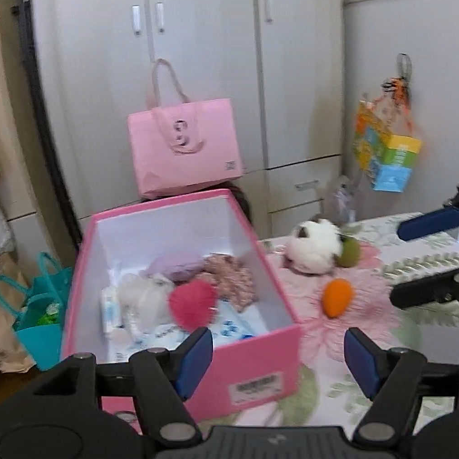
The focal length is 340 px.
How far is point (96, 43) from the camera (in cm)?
73.8
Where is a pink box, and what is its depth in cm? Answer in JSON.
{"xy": [266, 361], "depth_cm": 27.3}
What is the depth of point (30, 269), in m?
1.087
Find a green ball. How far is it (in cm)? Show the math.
Position in the image: (349, 252)
Endpoints: (347, 267), (353, 237)
Apparent size = sqrt((353 - 347)^2 + (267 - 237)^2) = 31 px
Actual size ≈ 4.6 cm
Distance from the camera = focal length * actual size / apparent size = 340 * 4.6 / 31 = 50.5 cm
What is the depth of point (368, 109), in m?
0.972
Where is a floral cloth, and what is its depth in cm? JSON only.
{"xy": [437, 336], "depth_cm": 38.0}
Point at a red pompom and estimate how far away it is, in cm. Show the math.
Position in the image: (192, 303)
Endpoints: (171, 314), (217, 296)
Apparent size = sqrt((217 - 171)^2 + (314 - 296)^2) = 49 px
Actual size ≈ 5.7 cm
Distance from the camera = focal length * actual size / apparent size = 340 * 5.7 / 49 = 39.6 cm
